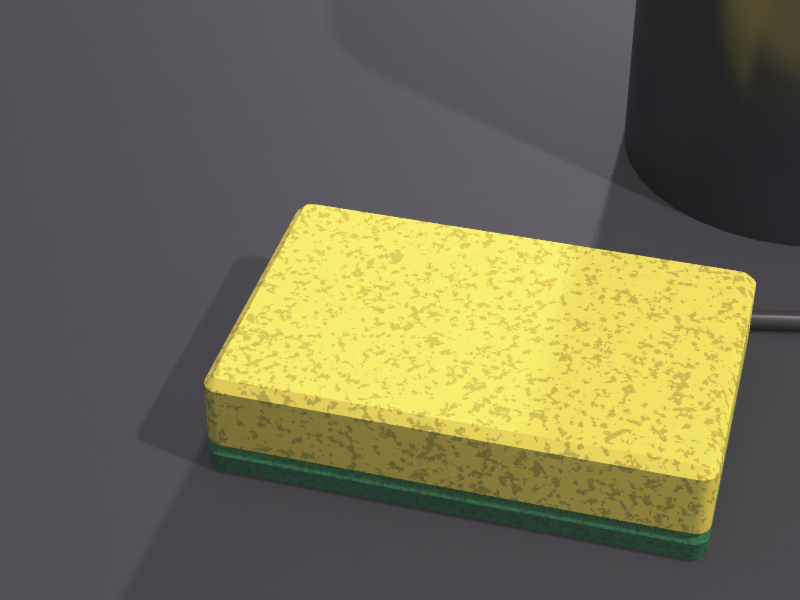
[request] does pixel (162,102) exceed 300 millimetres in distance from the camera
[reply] Yes
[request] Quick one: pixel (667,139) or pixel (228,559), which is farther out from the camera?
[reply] Pixel (667,139)
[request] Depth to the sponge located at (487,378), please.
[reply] Approximately 373 millimetres
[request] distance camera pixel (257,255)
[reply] Approximately 447 millimetres
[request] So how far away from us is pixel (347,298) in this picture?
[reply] Approximately 394 millimetres
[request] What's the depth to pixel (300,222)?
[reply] Approximately 416 millimetres
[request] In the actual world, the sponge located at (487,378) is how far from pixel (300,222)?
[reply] Approximately 67 millimetres
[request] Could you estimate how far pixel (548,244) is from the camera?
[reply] Approximately 409 millimetres
